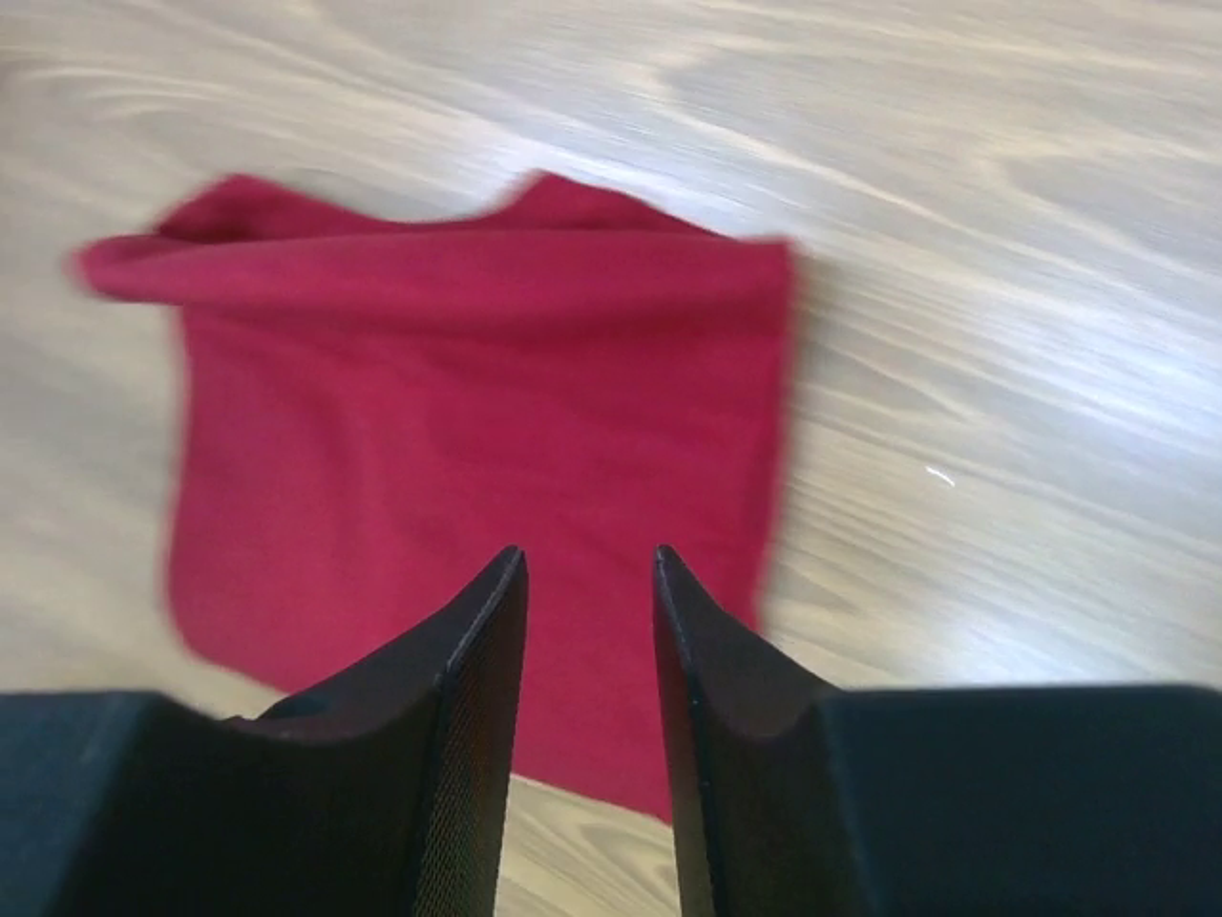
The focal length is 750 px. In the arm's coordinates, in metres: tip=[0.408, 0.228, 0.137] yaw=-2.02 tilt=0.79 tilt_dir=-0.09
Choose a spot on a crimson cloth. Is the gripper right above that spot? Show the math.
Crimson cloth: at (545, 373)
Where the gripper would land: (711, 471)
Error right in the picture: about -0.060 m
Error up in the picture: about 0.033 m
Picture right, in the arm's axes = (cos(yaw), sin(yaw)) = (cos(-2.02), sin(-2.02)) = (-0.434, -0.901)
Picture up, in the arm's axes = (-sin(yaw), cos(yaw)) = (0.901, -0.434)
Move = error right * picture right + error up * picture up = -0.060 * (-0.434, -0.901) + 0.033 * (0.901, -0.434) = (0.056, 0.040) m
New position = tip + move = (0.408, 0.228) + (0.056, 0.040) = (0.464, 0.268) m
Length of the move = sqrt(0.056^2 + 0.040^2) = 0.069 m
Lined up (within 0.02 m)? 0.069 >= 0.02, so no
